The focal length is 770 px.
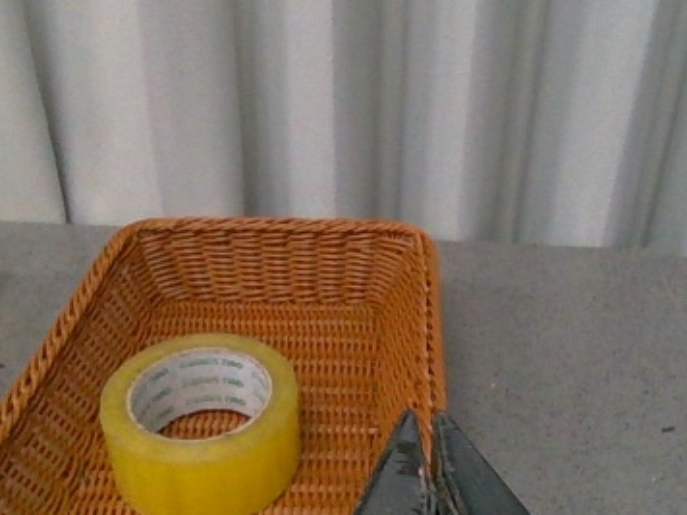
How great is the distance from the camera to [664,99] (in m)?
0.67

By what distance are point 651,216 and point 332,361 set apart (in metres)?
0.37

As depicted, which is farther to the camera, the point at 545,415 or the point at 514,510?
the point at 545,415

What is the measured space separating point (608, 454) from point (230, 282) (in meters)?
0.30

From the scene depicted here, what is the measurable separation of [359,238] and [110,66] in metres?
0.27

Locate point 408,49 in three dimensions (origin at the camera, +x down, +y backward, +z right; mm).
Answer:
(-182, -669, 56)

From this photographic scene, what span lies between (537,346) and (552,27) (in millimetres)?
275

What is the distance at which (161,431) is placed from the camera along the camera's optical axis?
482 millimetres

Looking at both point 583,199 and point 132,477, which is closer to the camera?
point 132,477

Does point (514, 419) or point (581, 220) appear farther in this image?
point (581, 220)

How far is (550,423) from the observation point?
0.51 m

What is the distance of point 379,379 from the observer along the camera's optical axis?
514mm

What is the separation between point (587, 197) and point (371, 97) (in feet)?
0.71

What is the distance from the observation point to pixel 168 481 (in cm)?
39.3

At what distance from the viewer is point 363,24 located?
648mm

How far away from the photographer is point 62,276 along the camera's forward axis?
0.67m

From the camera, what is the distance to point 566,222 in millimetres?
723

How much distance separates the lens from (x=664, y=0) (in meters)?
0.61

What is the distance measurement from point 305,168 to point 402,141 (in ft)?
0.31

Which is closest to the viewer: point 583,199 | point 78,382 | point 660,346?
point 78,382

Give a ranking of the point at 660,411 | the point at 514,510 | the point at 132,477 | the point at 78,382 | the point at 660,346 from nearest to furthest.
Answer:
1. the point at 514,510
2. the point at 132,477
3. the point at 78,382
4. the point at 660,411
5. the point at 660,346

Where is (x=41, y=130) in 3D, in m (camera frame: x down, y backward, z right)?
(-0.117, -0.701, -0.277)

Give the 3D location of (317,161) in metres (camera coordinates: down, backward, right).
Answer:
(-0.087, -0.693, -0.023)
